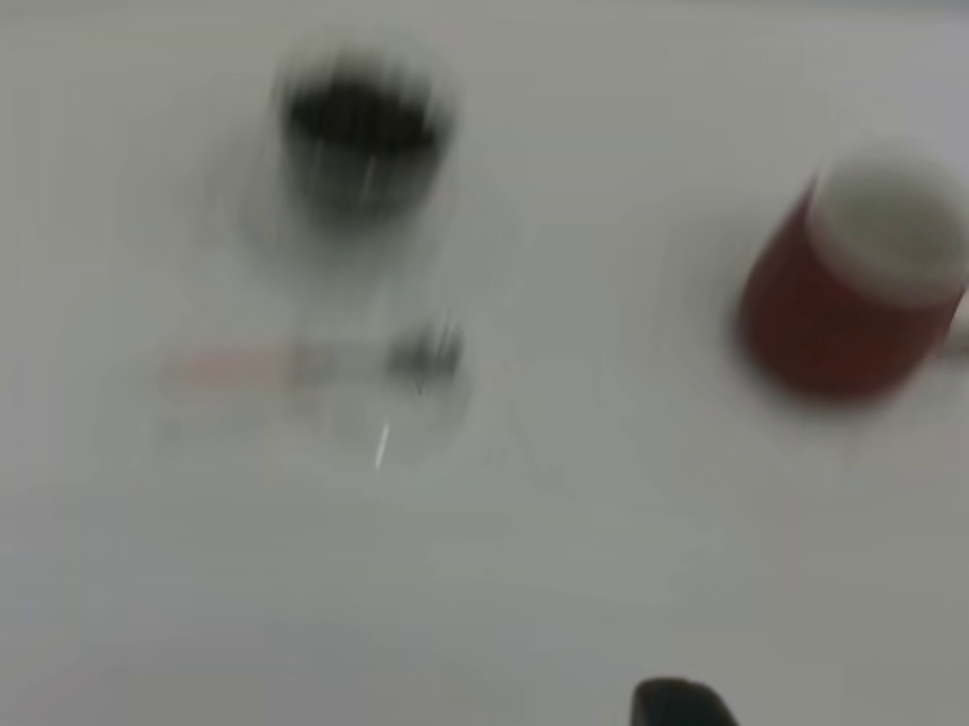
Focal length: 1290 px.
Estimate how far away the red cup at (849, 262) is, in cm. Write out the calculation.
Actual span ≈ 9.2 cm
Endpoints: (796, 209), (936, 349)
Apparent span = sqrt((936 - 796)^2 + (349 - 209)^2) = 198 px
Distance = focal length * actual span / apparent span = 1290 * 9.2 / 198 = 59.9 cm
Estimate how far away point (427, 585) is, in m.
0.55
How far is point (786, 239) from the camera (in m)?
0.59
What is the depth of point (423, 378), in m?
0.61
